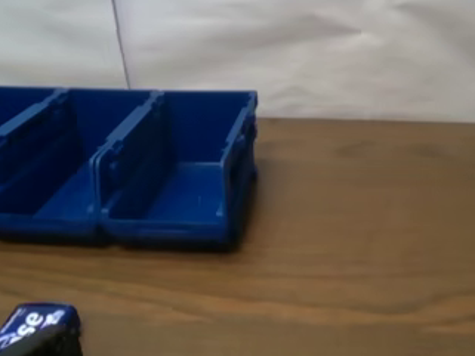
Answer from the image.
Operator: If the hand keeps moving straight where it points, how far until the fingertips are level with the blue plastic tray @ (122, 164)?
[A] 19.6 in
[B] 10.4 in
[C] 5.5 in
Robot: B
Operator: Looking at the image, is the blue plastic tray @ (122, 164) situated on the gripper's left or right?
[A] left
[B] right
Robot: A
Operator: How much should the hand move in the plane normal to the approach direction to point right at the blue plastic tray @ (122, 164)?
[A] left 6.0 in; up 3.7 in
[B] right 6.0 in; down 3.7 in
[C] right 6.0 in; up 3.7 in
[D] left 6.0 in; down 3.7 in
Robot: D
